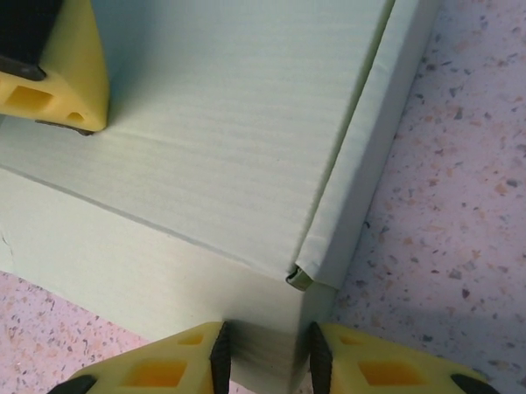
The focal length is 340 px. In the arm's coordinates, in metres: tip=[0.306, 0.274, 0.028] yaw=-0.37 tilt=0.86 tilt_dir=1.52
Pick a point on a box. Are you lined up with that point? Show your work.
Box: pixel (228, 131)
Spot straight below the gripper: (270, 340)
Offset right in the image ≈ -0.005 m
Offset up in the image ≈ 0.057 m
Image right, in the arm's axes = (cos(yaw), sin(yaw)) = (cos(-0.37), sin(-0.37)) = (0.932, -0.362)
Image up, in the arm's axes = (-sin(yaw), cos(yaw)) = (0.362, 0.932)
Move = offset right × image right + offset up × image up = -0.005 × (0.932, -0.362) + 0.057 × (0.362, 0.932) = (0.016, 0.055) m
Target = tip + move = (0.306, 0.274) + (0.016, 0.055) = (0.322, 0.329) m
Distance to move = √(0.016² + 0.055²) = 0.057 m
Lined up (within 0.02 m)? 0.057 ≥ 0.02, so no
